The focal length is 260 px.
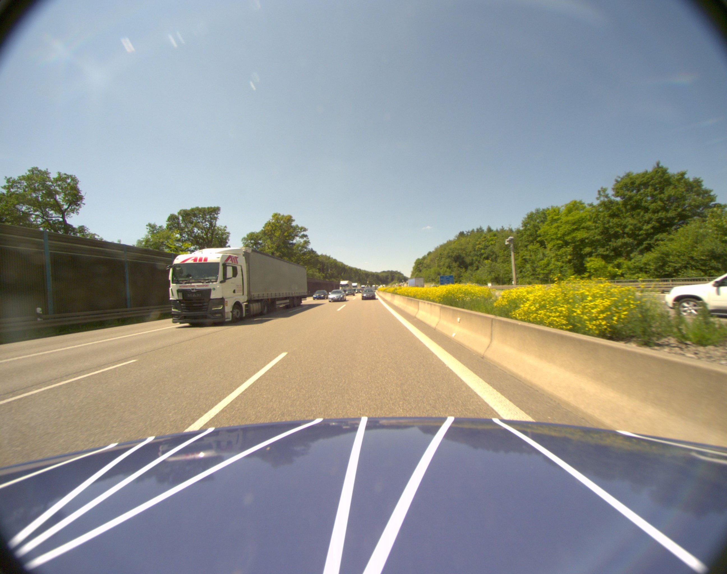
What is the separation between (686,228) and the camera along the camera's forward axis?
65.4 feet

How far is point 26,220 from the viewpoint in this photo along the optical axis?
39.0 metres

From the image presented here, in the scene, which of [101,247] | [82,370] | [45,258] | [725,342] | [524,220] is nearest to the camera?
[725,342]

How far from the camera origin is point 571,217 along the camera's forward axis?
38.7 m

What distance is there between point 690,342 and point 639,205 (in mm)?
31533

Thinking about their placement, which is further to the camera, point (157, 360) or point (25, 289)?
point (25, 289)

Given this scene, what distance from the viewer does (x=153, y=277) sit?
728 inches

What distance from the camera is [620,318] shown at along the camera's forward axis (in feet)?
11.2

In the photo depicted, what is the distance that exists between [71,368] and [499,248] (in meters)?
75.3

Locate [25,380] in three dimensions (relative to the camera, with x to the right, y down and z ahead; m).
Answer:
(-7.07, 1.89, 5.32)

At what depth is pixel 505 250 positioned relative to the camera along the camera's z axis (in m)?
64.7

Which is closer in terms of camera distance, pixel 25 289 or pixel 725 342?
pixel 725 342

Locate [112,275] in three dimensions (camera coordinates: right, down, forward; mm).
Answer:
(-15329, -857, 15470)

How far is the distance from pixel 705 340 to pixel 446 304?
5932mm

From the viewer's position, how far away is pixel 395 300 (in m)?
21.7

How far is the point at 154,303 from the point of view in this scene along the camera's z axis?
18.4 metres

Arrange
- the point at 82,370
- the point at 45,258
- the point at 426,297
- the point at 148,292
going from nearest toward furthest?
the point at 82,370 < the point at 426,297 < the point at 45,258 < the point at 148,292

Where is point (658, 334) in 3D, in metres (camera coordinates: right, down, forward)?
(4.00, 0.61, 3.47)

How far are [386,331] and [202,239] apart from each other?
2927 inches

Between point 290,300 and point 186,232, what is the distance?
6237 cm

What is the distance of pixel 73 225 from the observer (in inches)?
1683

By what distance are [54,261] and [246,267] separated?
29.3 feet

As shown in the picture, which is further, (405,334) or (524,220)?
(524,220)
